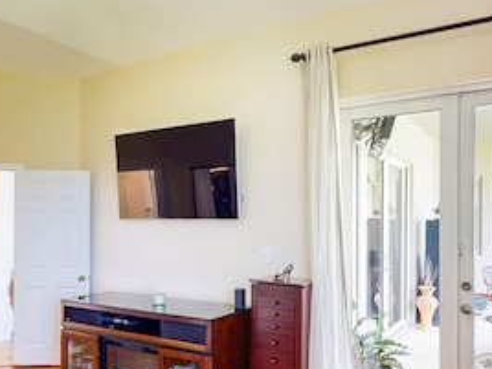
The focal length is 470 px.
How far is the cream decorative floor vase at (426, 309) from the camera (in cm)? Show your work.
Opposite edges: (426, 284), (426, 328)
Actual span ~ 30.2 cm
Apparent span = 328 - 284 = 44 px
Depth = focal length * actual span / apparent span = 470 * 30.2 / 44 = 322.6 cm
